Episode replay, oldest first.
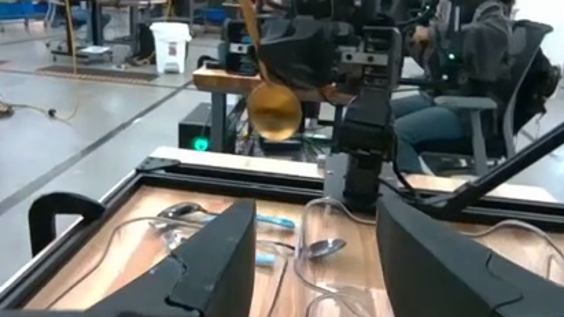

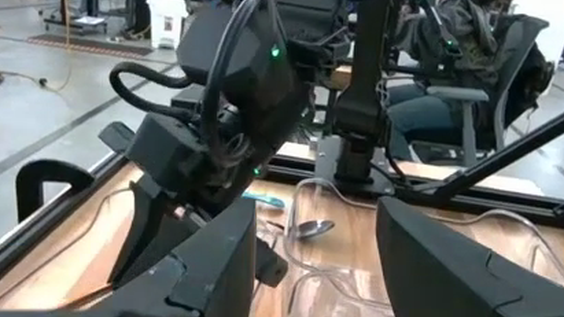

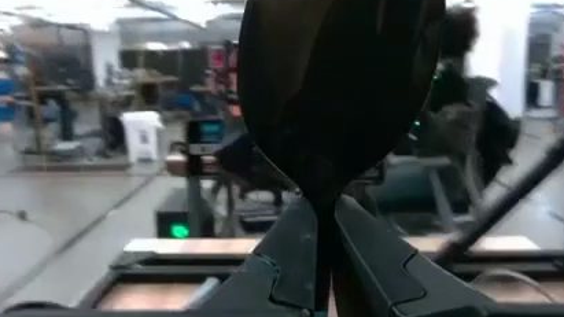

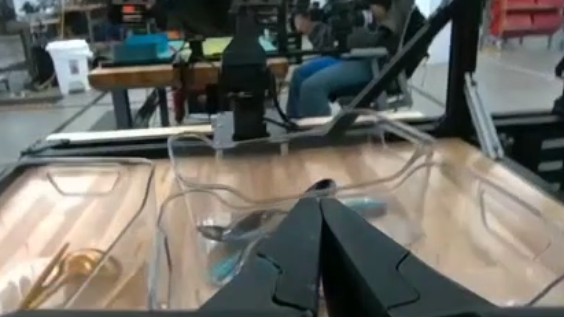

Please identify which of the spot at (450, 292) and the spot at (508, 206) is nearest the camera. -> the spot at (450, 292)
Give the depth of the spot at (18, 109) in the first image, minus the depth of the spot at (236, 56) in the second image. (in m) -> 3.50 m
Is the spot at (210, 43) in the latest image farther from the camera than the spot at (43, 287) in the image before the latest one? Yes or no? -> no
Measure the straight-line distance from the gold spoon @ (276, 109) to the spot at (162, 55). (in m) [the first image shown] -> 5.00 m
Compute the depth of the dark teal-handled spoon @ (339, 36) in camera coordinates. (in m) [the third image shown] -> 0.09 m
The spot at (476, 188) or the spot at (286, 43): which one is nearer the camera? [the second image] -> the spot at (286, 43)
